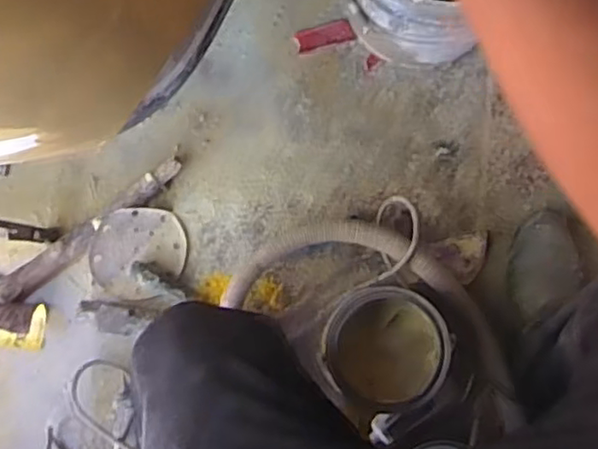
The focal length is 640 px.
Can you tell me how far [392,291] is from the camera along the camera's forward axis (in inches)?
31.59

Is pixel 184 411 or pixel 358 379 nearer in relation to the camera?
pixel 184 411

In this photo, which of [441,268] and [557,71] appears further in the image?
[441,268]

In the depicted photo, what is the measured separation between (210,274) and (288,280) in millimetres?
114

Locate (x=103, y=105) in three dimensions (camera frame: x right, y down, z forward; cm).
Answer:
(-13.0, -7.9, 43.1)

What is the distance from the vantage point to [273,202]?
949mm

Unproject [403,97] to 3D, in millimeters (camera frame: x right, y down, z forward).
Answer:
(157, -191, 954)

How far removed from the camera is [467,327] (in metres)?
0.88

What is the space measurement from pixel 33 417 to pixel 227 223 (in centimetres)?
39.3

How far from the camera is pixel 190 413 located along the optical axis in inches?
25.08

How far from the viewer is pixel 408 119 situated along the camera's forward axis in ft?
3.12

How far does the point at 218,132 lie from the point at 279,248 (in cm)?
21.1

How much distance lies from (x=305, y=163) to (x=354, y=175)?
76mm

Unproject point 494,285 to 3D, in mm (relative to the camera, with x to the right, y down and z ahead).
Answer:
(283, 88, 920)

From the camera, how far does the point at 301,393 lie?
2.137 feet

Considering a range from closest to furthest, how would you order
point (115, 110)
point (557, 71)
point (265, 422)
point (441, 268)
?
point (557, 71) < point (115, 110) < point (265, 422) < point (441, 268)

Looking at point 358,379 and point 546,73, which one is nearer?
point 546,73

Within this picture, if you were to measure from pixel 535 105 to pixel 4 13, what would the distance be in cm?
27.2

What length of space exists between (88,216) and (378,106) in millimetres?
466

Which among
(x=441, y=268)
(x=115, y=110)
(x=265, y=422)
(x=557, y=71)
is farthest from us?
(x=441, y=268)

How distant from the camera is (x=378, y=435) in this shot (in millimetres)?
890

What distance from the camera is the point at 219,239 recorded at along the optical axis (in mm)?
947

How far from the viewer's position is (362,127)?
37.67 inches
